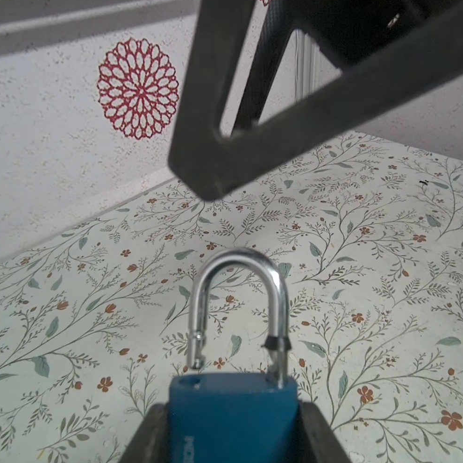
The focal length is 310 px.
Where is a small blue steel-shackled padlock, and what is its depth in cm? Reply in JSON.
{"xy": [232, 412], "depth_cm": 8.7}
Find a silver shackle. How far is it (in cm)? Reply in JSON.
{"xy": [260, 266], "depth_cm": 9.7}
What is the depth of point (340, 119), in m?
0.061
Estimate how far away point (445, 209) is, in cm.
51.1
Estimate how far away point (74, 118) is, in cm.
56.6
